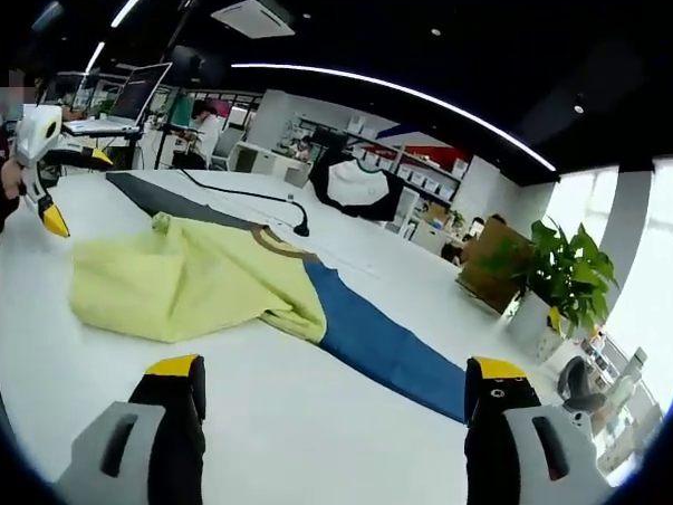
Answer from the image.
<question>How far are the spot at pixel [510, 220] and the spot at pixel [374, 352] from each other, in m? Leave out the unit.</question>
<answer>5.31</answer>
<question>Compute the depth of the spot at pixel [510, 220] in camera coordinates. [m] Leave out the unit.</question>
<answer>4.00</answer>
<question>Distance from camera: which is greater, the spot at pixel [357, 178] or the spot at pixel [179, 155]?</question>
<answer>spot at pixel [179, 155]</answer>
